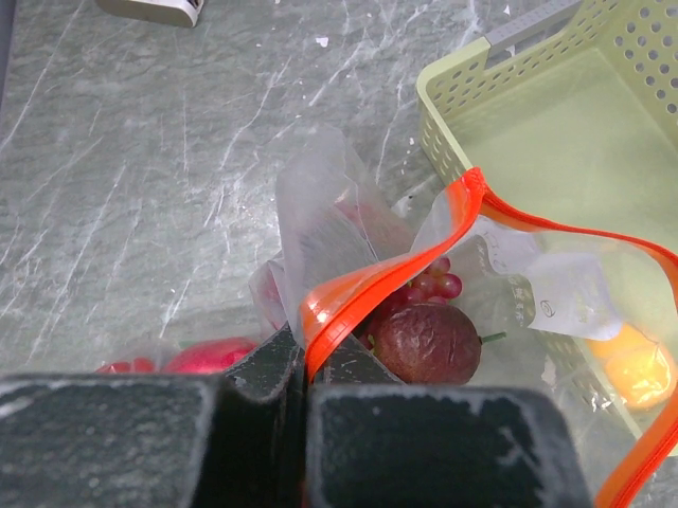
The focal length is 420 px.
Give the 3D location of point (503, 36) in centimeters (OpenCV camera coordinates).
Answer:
(12.0, -16.0, 29.8)

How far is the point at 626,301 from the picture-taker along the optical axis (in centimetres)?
33.6

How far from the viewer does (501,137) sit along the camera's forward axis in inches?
14.58

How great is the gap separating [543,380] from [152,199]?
0.373m

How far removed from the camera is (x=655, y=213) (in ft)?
1.143

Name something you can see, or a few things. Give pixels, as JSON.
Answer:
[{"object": "zip-top bag", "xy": [319, 202]}]

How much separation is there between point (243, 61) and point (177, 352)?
28.1 cm

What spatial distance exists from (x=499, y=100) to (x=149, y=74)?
33.7cm

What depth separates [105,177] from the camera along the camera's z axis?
1.280 feet

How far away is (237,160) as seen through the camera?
384mm

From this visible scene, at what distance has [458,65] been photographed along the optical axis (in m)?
0.297

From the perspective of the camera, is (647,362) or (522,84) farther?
(522,84)

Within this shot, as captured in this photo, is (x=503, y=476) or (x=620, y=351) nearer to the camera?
(x=503, y=476)

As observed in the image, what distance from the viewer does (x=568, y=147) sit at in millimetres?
364

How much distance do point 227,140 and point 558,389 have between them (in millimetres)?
358

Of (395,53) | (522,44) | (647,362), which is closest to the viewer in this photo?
(647,362)

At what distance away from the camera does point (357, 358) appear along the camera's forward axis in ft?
0.297

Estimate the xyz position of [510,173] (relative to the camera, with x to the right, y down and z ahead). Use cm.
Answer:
(15.1, -7.4, 36.4)
